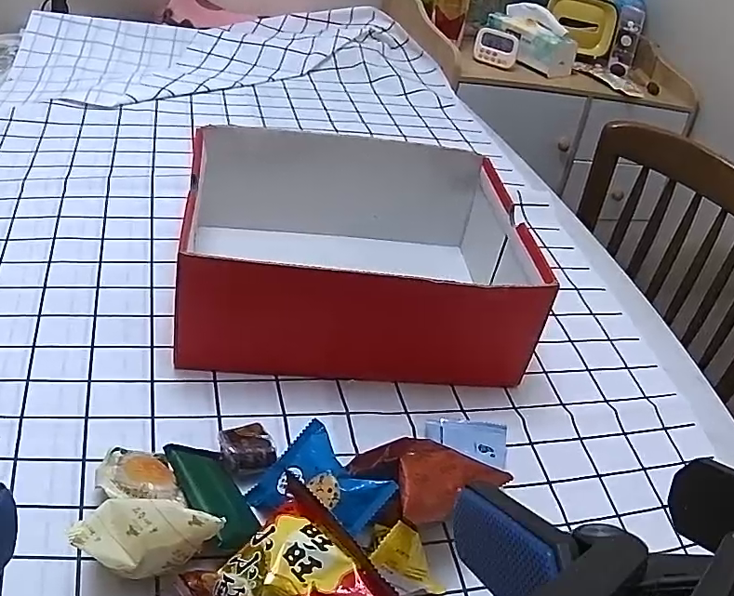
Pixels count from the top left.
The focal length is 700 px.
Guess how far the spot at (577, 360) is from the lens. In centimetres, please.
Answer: 61.8 cm
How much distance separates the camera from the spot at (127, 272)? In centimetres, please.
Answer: 59.3 cm
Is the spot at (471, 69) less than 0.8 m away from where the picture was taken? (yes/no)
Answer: No
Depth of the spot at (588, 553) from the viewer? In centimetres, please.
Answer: 9.3 cm
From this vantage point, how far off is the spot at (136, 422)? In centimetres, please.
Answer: 46.2 cm
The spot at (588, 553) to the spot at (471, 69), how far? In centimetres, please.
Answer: 116.0 cm
